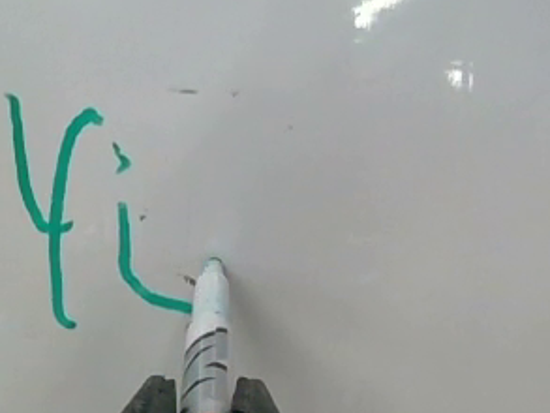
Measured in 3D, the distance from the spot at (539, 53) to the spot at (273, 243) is 7.0cm.
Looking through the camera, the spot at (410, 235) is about 18.4cm away.
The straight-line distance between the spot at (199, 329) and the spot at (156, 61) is 5.9cm.
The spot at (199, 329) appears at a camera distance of 16.4cm.
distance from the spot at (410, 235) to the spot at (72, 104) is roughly 8.1cm
